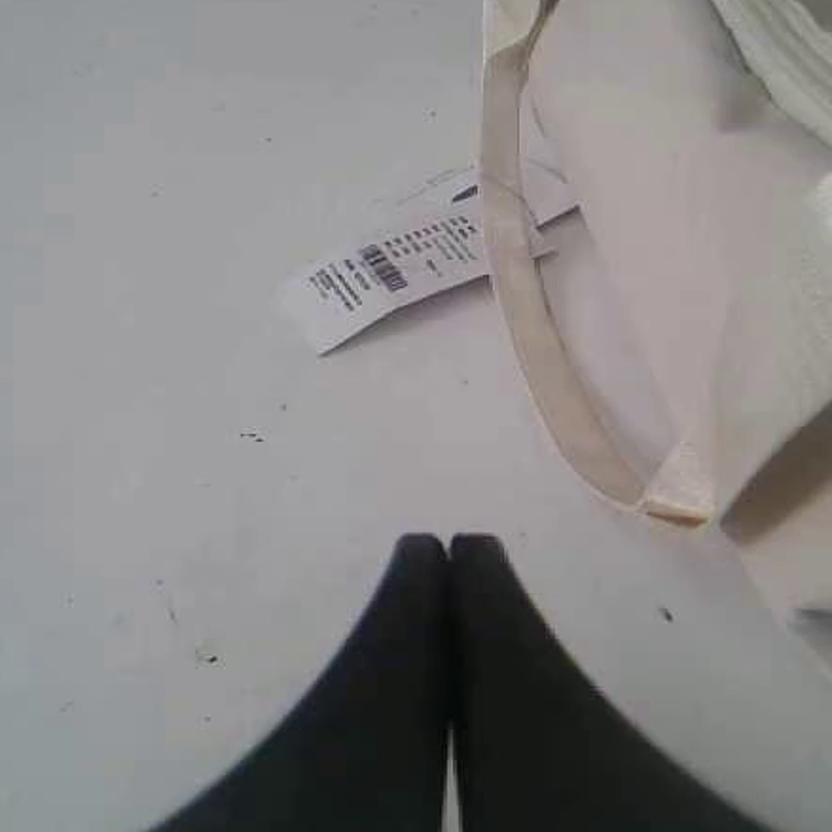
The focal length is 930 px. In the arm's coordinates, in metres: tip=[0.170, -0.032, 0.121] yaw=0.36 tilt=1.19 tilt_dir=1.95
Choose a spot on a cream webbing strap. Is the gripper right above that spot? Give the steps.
Cream webbing strap: pixel (541, 340)
Going straight down, the gripper lands: below the picture
Gap right in the picture ≈ 0.031 m
Gap up in the picture ≈ 0.179 m
Picture right, in the arm's axes = (cos(yaw), sin(yaw)) = (cos(0.36), sin(0.36)) = (0.936, 0.352)
Picture up, in the arm's axes = (-sin(yaw), cos(yaw)) = (-0.352, 0.936)
Move = gap right × picture right + gap up × picture up = 0.031 × (0.936, 0.352) + 0.179 × (-0.352, 0.936) = (-0.034, 0.178) m
Goal = tip + move = (0.170, -0.032) + (-0.034, 0.178) = (0.136, 0.146) m
Distance to move = √((-0.034)² + 0.178²) = 0.181 m
Lined up (within 0.02 m)? 0.181 ≥ 0.02, so no
